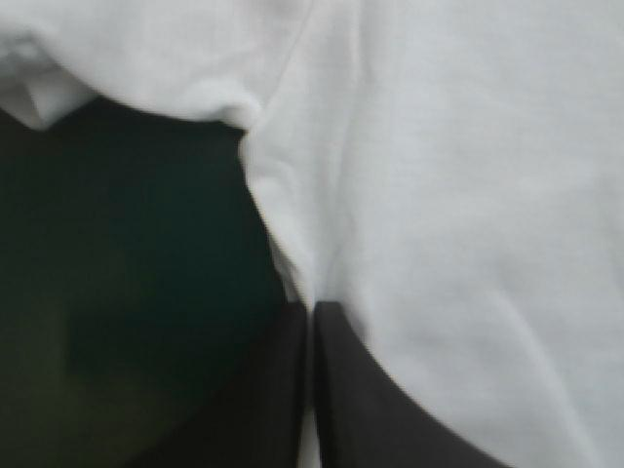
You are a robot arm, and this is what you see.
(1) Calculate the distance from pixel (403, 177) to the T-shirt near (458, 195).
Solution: I'd say 0.6 inches.
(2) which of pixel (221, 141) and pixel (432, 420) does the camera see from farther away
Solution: The more distant is pixel (221, 141).
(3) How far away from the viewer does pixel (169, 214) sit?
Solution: I'd estimate 4.7 inches.
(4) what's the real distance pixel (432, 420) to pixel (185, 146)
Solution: It's about 3.3 inches.
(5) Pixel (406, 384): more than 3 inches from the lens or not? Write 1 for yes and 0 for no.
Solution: 1
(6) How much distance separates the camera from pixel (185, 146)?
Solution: It's roughly 4.7 inches from the lens.
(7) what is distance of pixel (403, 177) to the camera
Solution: 4.9 inches from the camera.
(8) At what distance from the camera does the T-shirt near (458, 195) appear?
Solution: About 5.1 inches from the camera.
